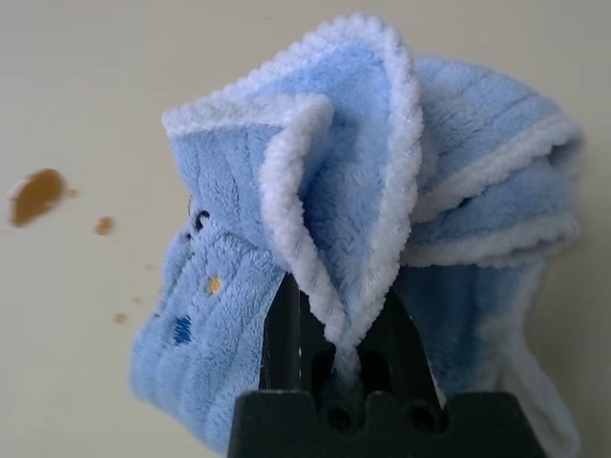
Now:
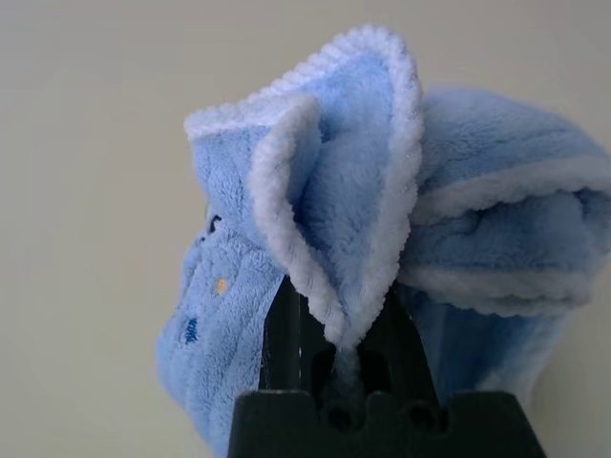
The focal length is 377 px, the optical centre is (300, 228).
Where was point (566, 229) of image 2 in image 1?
moved
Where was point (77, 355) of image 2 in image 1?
out of view
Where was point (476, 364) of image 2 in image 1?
moved
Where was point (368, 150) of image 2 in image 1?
moved
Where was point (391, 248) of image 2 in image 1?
moved
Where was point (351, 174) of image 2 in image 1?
moved
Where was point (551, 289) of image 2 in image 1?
moved
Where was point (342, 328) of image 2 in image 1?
moved
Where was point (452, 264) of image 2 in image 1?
moved
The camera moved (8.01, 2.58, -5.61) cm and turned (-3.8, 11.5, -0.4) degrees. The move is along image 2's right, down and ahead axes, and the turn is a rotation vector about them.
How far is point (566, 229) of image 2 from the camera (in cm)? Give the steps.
Match in image 1: it moved, so can't triangulate
Estimated depth ≈ 9.4 cm
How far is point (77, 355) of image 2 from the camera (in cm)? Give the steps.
Match in image 1: out of view, so can't triangulate
Estimated depth ≈ 18.6 cm
